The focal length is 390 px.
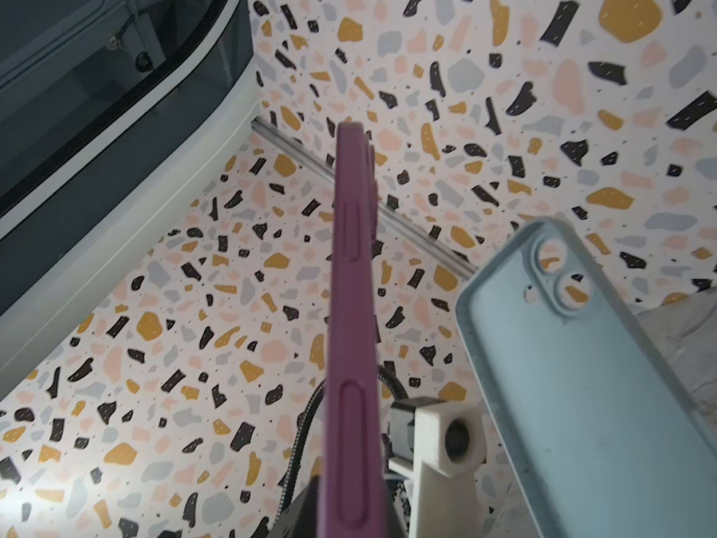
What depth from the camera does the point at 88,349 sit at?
850 millimetres

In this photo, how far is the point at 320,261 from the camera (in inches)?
37.95

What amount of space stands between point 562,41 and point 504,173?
0.753ft

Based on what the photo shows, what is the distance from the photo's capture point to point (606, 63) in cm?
48.8

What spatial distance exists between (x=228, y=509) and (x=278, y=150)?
2.673 feet

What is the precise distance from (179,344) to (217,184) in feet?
1.334

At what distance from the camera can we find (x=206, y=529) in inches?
28.98

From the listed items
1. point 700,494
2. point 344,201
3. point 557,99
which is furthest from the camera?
point 557,99

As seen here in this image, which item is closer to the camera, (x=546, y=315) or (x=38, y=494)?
(x=546, y=315)

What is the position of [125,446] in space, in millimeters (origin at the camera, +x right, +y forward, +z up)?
(-484, 778, -343)

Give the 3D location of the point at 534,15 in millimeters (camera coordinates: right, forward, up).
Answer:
(222, 499, 300)

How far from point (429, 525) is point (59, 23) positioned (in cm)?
266.2

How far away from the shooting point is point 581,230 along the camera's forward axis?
68.6cm

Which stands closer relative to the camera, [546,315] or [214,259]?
[546,315]

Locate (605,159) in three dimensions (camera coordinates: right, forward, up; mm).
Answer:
(357, 573, 149)

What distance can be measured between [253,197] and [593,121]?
30.00 inches

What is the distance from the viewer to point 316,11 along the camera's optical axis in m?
0.706

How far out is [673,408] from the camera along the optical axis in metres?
0.137

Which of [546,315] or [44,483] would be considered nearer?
[546,315]

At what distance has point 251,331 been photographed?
2.926 feet

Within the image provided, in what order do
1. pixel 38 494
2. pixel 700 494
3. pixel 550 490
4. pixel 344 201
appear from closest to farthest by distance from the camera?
1. pixel 344 201
2. pixel 700 494
3. pixel 550 490
4. pixel 38 494

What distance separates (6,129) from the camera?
78.17 inches

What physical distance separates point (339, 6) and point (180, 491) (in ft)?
2.974
